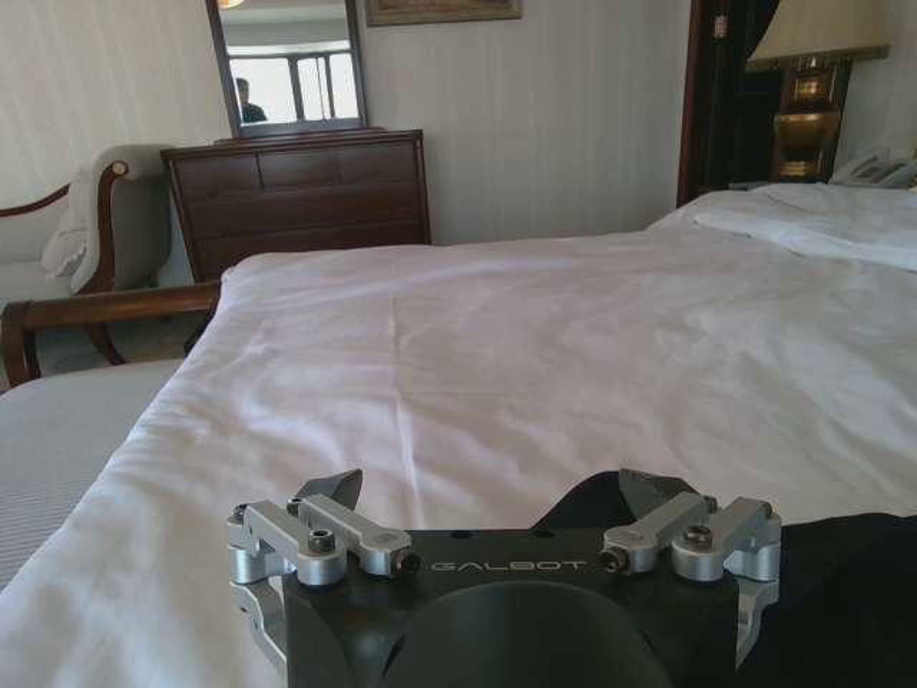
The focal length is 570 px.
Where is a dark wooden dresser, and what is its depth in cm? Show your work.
Pixel: (341, 189)
Edge pixels: (180, 215), (424, 183)
Apparent size = √((424 − 180)² + (215 − 183)²) = 246 px
Real size ≈ 111.7 cm
Distance = focal length × real size ÷ apparent size = 570 × 111.7 ÷ 246 = 258.8 cm
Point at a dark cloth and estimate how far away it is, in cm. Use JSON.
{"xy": [252, 113], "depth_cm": 281.7}
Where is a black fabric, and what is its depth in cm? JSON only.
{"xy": [841, 624], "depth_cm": 28.3}
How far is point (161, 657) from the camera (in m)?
0.309
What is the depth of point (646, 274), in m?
0.938
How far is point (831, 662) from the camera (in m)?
0.266
